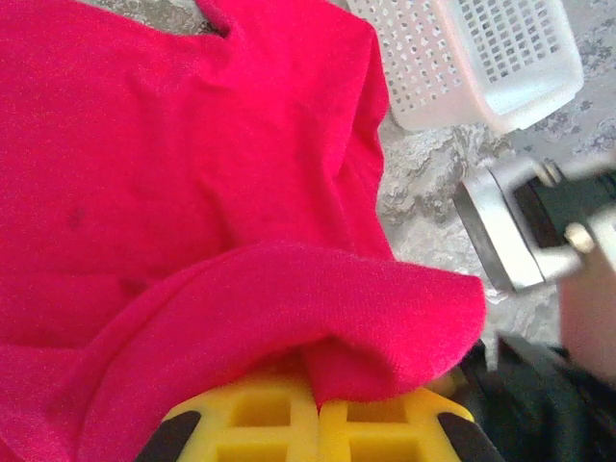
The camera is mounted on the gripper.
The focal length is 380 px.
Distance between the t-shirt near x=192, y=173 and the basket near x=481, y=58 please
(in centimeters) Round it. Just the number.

41

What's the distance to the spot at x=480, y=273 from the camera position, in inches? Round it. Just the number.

17

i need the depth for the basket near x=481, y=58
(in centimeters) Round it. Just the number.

47

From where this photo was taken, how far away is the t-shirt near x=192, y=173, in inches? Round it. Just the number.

10

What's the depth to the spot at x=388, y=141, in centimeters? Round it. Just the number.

37

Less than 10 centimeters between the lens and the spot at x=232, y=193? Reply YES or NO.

NO.

